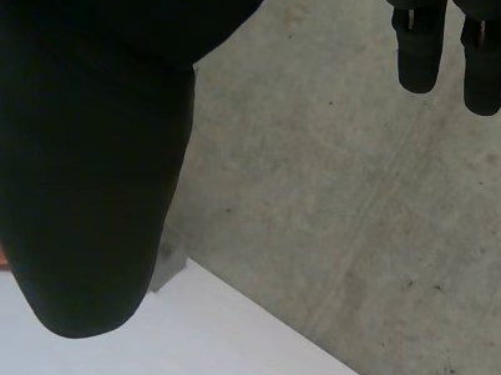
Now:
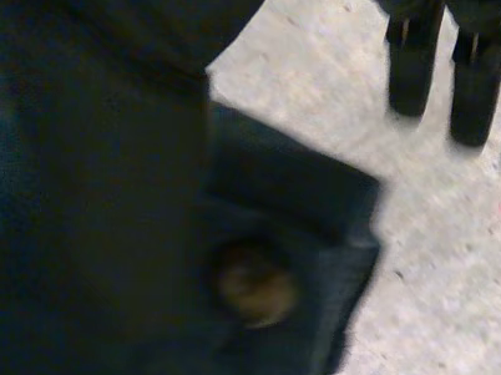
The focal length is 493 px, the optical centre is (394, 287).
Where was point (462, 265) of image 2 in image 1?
[482, 266]
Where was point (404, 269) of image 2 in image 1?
[440, 283]
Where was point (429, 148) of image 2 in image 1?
[427, 187]
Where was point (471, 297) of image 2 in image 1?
[496, 287]
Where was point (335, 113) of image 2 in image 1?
[350, 185]
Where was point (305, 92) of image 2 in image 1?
[323, 177]
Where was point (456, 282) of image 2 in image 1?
[481, 279]
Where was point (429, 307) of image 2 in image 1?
[468, 304]
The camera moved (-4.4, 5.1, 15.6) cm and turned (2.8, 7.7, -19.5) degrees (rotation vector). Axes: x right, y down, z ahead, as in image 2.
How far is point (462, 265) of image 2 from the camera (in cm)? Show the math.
Match in image 1: (482, 266)
Lens distortion: small
With the camera's turn undone = (482, 266) rotated by (-2.8, -7.7, 19.5) degrees = (414, 309)
Disparity in x = 414 - 462 = -48 px
Pixels from centre = 414 - 394 = 20 px
Depth = (focal length × move right - pixels from centre × move ahead) / disparity = (493 × (-4.4) - 20 × 15.6) / (-48) = (-2169.2 - 312) / (-48) = -2481.2 / (-48) = 51.7 cm
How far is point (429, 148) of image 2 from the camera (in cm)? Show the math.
Match in image 1: (427, 187)
Lens distortion: small
With the camera's turn undone = (427, 187) rotated by (-2.8, -7.7, 19.5) degrees = (389, 217)
Disparity in y = 217 - 148 = 69 px
Pixels from centre = 217 - 287 = -70 px
Depth = (focal length × move down - pixels from centre × move ahead) / disparity = (493 × 5.1 - (-70) × 15.6) / 69 = (2514.3 - (-1092)) / 69 = 3606.3 / 69 = 52.3 cm
